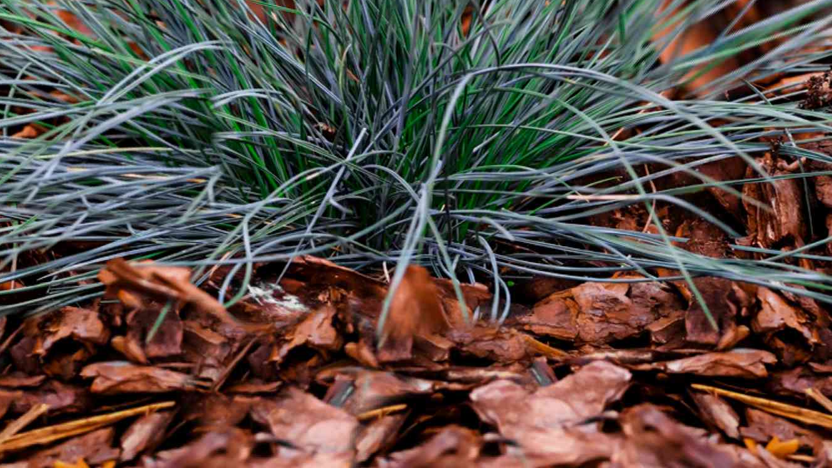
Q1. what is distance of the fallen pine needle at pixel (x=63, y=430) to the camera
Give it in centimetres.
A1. 30.1 cm

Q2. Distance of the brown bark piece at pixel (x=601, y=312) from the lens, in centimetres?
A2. 34.9 cm

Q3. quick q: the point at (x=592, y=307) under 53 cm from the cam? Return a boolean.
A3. True

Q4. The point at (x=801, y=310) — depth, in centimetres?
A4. 34.6 cm

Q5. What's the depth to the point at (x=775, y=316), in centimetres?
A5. 33.6 cm

